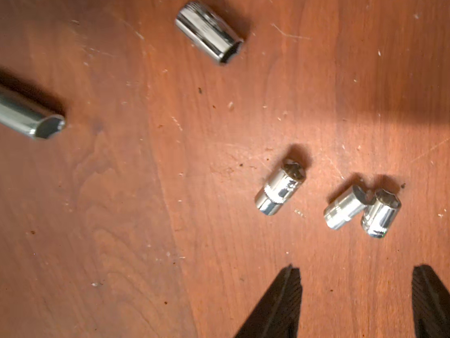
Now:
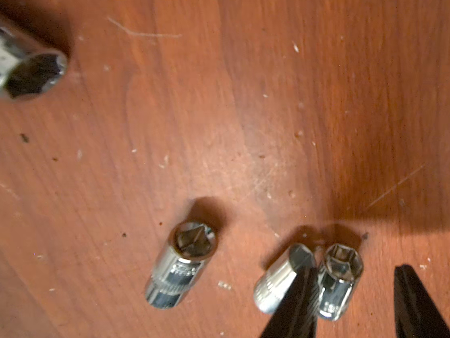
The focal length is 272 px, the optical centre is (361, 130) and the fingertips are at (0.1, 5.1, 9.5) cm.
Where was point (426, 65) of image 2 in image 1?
out of view
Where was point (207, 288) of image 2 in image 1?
[286, 214]
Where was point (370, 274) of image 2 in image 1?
[402, 216]
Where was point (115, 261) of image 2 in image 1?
[229, 183]
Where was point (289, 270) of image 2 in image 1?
[352, 199]
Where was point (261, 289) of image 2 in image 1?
[329, 212]
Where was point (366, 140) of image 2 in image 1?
[413, 117]
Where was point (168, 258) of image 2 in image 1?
[279, 174]
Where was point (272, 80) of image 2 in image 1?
[361, 71]
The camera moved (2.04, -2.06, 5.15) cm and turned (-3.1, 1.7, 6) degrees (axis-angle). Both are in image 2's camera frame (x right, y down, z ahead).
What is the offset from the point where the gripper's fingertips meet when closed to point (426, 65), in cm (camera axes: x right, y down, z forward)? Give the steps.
Match in image 1: out of view, so can't triangulate
Estimated depth ≈ 8.5 cm
Right of the camera = (x - centre x) × depth / focal length = (426 - 361) × 8.5 / 272 = 2.0 cm
Down from the camera = (y - centre y) × depth / focal length = (65 - 130) × 8.5 / 272 = -2.0 cm
From the fingertips = (right, down, depth) - fingertips = (2.0, -2.0, 8.5) - (0.1, 5.1, 9.5) = (1.9, -7.1, -1.0) cm
Between the fingers? no
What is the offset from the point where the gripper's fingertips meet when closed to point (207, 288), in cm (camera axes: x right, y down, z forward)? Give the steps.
Match in image 1: (286, 214)
Lens distortion: small
Corrected for the turn = (286, 214) rotated by (3.1, -1.7, -6) degrees = (287, 206)
Shift in y = 206 - 288 = -82 px
Pixels from centre = 206 - 130 = 76 px
Depth = (focal length × move down - pixels from centre × move ahead) / shift = (272 × (-2.06) - 76 × 5.15) / (-82) = (-560.32 - 391.4) / (-82) = -951.72 / (-82) = 11.6 cm
Right of the camera ≈ -6.6 cm
Down from the camera ≈ 6.3 cm
From the fingertips = (right, down, depth) - fingertips = (-6.6, 6.3, 11.6) - (0.1, 5.1, 9.5) = (-6.7, 1.2, 2.1) cm
Between the fingers? no
